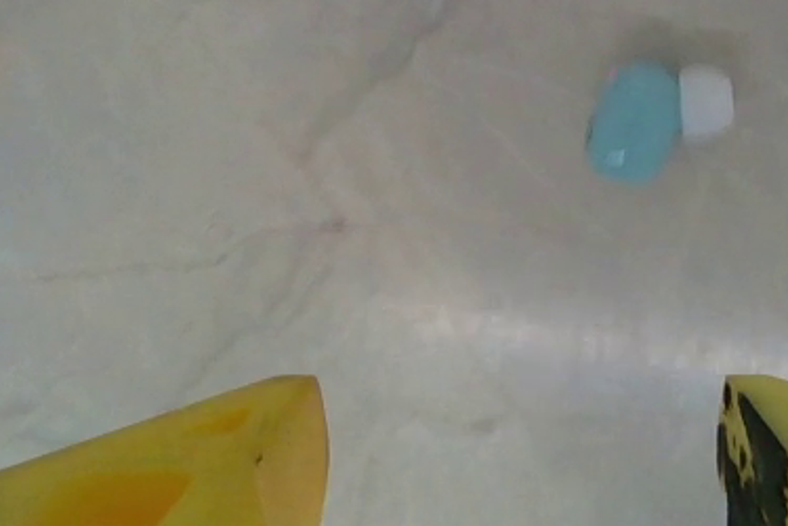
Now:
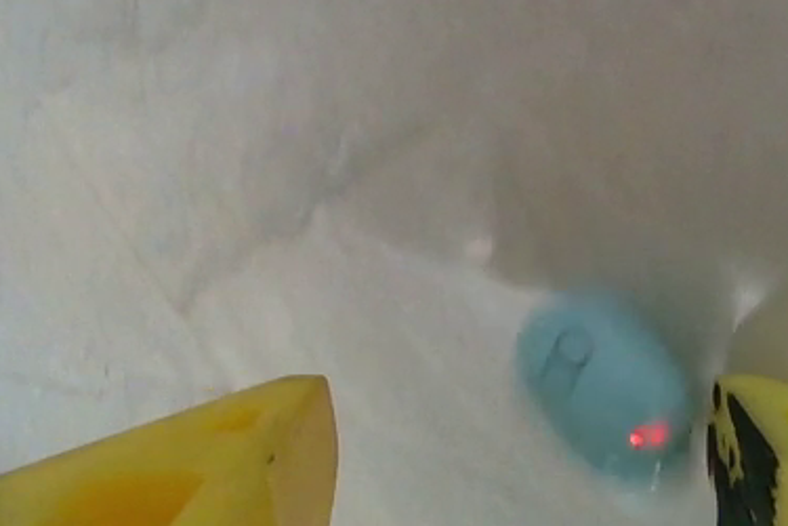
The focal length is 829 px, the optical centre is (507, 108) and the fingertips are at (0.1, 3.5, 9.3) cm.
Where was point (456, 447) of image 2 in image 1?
[527, 213]
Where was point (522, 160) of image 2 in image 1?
out of view
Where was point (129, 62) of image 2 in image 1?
out of view
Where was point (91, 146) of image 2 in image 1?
[229, 39]
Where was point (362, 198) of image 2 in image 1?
[453, 29]
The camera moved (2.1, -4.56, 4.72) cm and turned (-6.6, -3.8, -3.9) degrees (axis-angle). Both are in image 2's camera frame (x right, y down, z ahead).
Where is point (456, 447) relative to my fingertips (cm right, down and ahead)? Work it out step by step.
Same point in image 1: (527, 213)
Lens distortion: small
Without the rotation = (527, 213) rotated by (6.6, 3.8, 3.9) degrees = (578, 120)
Disparity in y = 120 - 447 = -327 px
Pixels from centre = 120 - 108 = 12 px
Depth = (focal length * move down - pixels from centre * move ahead) / disparity = (829 * (-4.56) - 12 * 4.72) / (-327) = (-3780.24 - 56.64) / (-327) = -3836.88 / (-327) = 11.7 cm
Right of the camera = (x - centre x) * depth / focal length = (456 - 507) * 11.7 / 829 = -0.7 cm
Down from the camera = (y - centre y) * depth / focal length = (447 - 108) * 11.7 / 829 = 4.8 cm
Offset = (right, down, depth) - fingertips = (-0.7, 4.8, 11.7) - (0.1, 3.5, 9.3) = (-0.8, 1.3, 2.4) cm
Between the fingers? no
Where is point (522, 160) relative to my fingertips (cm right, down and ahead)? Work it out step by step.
Same point in image 1: out of view, so can't triangulate
Depth by eye ≈ 9.7 cm
Right of the camera = (x - centre x) * depth / focal length = (522 - 507) * 9.7 / 829 = 0.2 cm
Down from the camera = (y - centre y) * depth / focal length = (160 - 108) * 9.7 / 829 = 0.6 cm
Offset = (right, down, depth) - fingertips = (0.2, 0.6, 9.7) - (0.1, 3.5, 9.3) = (0.1, -2.9, 0.4) cm
Between the fingers? no
